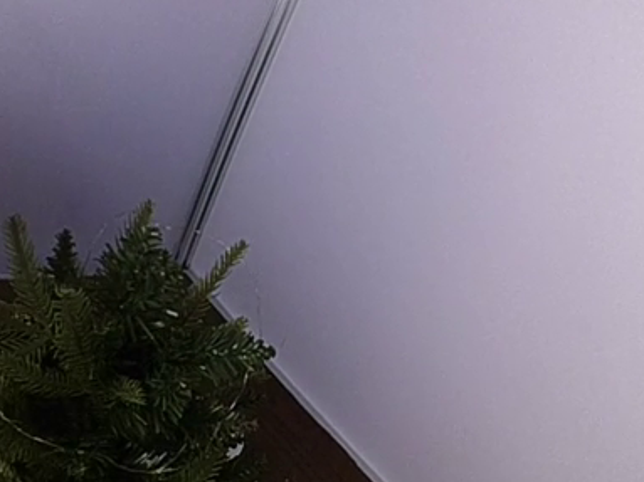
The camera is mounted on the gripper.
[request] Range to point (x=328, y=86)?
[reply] Approximately 916 mm.
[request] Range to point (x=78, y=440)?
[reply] Approximately 318 mm.
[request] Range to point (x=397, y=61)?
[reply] Approximately 828 mm.
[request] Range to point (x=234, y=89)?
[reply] Approximately 1021 mm.
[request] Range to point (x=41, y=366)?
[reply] Approximately 285 mm.
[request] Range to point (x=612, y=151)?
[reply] Approximately 626 mm.
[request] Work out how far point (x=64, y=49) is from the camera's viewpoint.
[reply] Its depth is about 760 mm.
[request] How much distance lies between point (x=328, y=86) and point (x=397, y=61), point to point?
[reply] Just about 137 mm.
